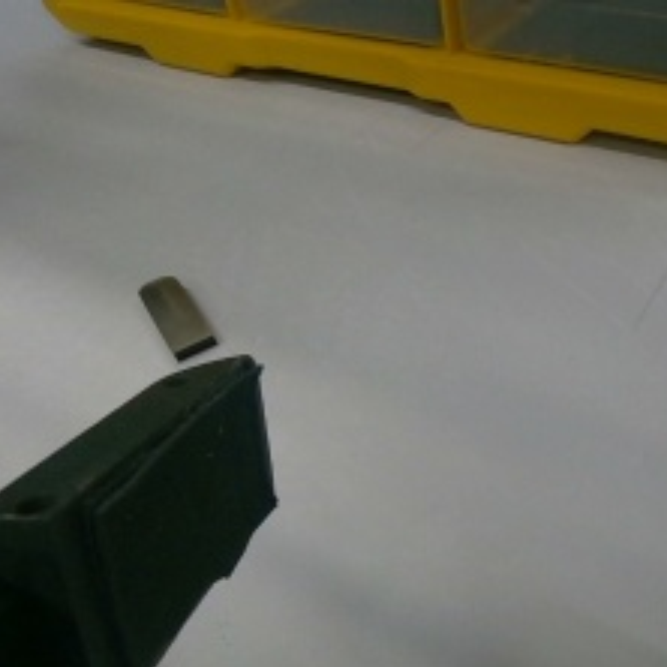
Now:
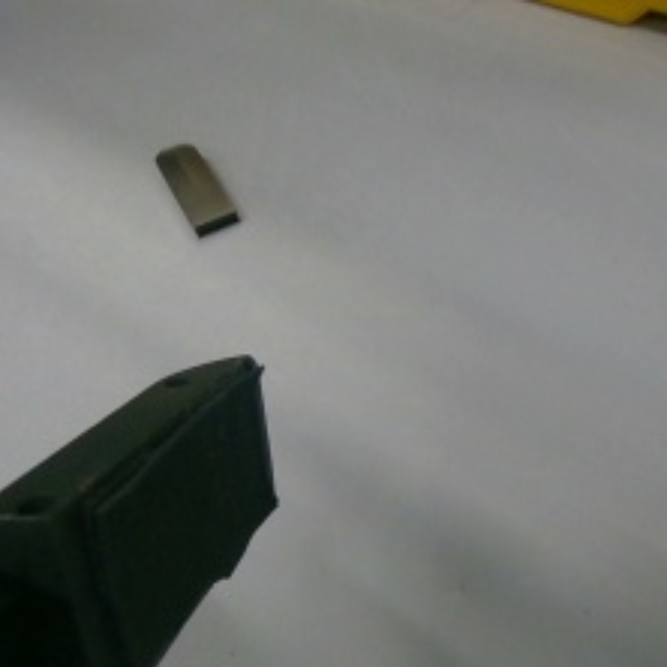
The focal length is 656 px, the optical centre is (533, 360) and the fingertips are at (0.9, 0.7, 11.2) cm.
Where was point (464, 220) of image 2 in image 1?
[429, 329]
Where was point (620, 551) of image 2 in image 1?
[587, 637]
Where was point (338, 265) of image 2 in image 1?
[311, 380]
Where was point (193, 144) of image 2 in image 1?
[175, 276]
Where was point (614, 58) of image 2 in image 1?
[564, 173]
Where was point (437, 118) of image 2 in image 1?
[402, 237]
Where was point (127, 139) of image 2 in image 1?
[112, 275]
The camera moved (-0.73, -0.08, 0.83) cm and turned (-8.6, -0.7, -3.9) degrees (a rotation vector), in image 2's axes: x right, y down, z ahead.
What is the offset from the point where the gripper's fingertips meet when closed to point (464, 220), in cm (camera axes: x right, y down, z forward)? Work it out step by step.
In image 1: (429, 329)
Lens distortion: small
With the camera's turn undone = (429, 329) rotated by (8.6, 0.7, 3.9) degrees = (441, 222)
Parallax in x = 441 - 464 = -23 px
Pixels from centre = 441 - 533 = -92 px
Depth = (focal length · move right - pixels from centre · move ahead) / parallax = (656 · (-0.73) - (-92) · 0.83) / (-23) = (-478.88 - (-76.36)) / (-23) = -402.52 / (-23) = 17.5 cm
Right of the camera = (x - centre x) · depth / focal length = (464 - 533) · 17.5 / 656 = -1.8 cm
Down from the camera = (y - centre y) · depth / focal length = (220 - 360) · 17.5 / 656 = -3.7 cm
From the fingertips = (right, down, depth) - fingertips = (-1.8, -3.7, 17.5) - (0.9, 0.7, 11.2) = (-2.7, -4.4, 6.3) cm
Is that point where the fingertips would close? no
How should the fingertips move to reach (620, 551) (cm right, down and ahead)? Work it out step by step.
In image 1: (587, 637)
Lens distortion: small
With the camera's turn undone = (587, 637) rotated by (8.6, 0.7, 3.9) degrees = (577, 530)
Parallax in x = 577 - 620 = -43 px
Pixels from centre = 577 - 533 = 44 px
Depth = (focal length · move right - pixels from centre · move ahead) / parallax = (656 · (-0.73) - 44 · 0.83) / (-43) = (-478.88 - 36.52) / (-43) = -515.4 / (-43) = 12.0 cm
Right of the camera = (x - centre x) · depth / focal length = (620 - 533) · 12.0 / 656 = 1.6 cm
Down from the camera = (y - centre y) · depth / focal length = (551 - 360) · 12.0 / 656 = 3.5 cm
From the fingertips = (right, down, depth) - fingertips = (1.6, 3.5, 12.0) - (0.9, 0.7, 11.2) = (0.7, 2.8, 0.8) cm
Is that point where the fingertips would close? no
